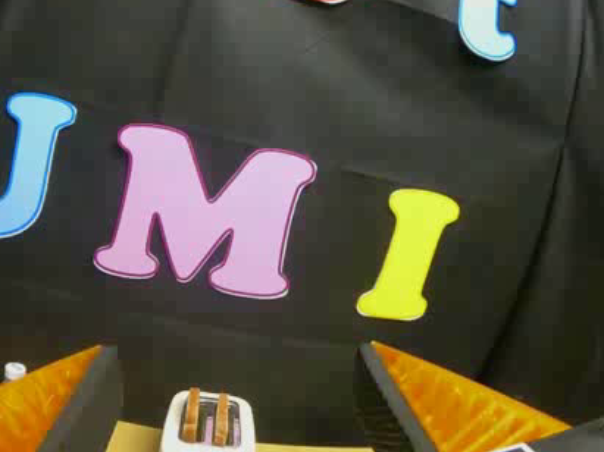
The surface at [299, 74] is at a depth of eighty-two centimetres.
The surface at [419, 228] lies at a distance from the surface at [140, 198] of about fifty-two centimetres.
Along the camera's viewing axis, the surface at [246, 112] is eighty-one centimetres out.
